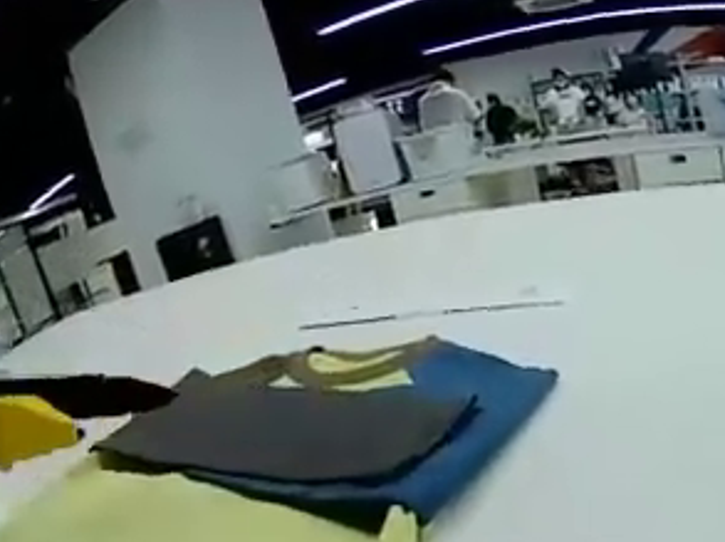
In this picture, how far from the camera is the point at (87, 50)?
3.03 metres
Estimate the distance from the camera to the point at (708, 124).
2.33 metres
Estimate depth: the point at (65, 58).
3.32 metres
Let me know the depth of the point at (283, 223).
2.89 metres
Okay, how far behind the point at (352, 525) does the point at (169, 196) sit?
2.82 metres
What distance is the point at (268, 511) from the camera at?
0.25 metres
